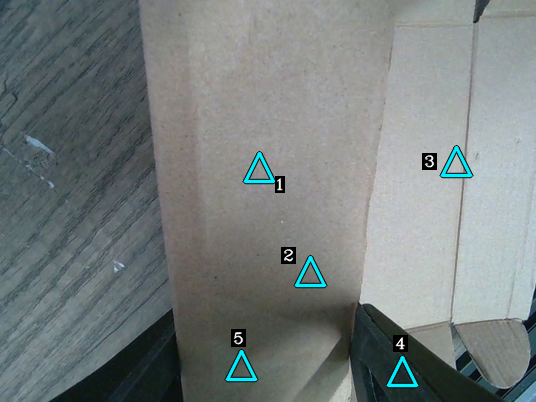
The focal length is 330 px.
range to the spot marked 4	5.9 cm
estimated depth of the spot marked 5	7.7 cm
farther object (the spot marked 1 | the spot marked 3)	the spot marked 3
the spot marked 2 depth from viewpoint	7.6 cm
